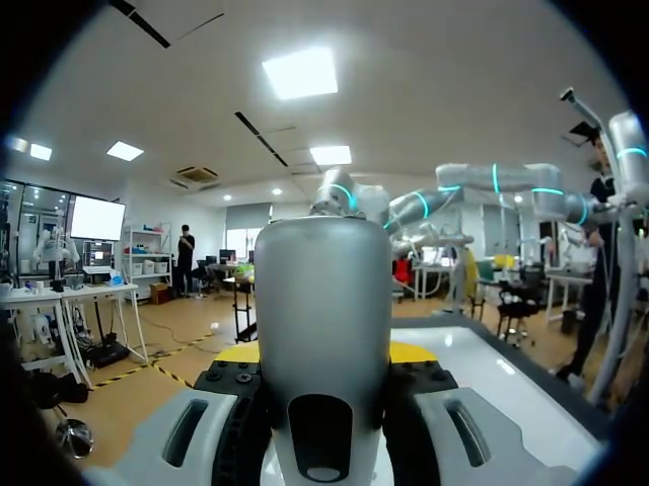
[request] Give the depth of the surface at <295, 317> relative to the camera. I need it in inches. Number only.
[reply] 2.6
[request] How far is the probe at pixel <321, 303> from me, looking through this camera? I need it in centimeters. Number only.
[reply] 6.6
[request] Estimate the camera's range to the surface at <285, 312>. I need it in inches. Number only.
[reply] 2.7
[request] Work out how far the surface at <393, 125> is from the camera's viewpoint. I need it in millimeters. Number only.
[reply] 2306
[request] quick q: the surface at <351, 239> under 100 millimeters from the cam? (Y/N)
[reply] Y
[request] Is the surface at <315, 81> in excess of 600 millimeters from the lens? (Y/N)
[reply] Y
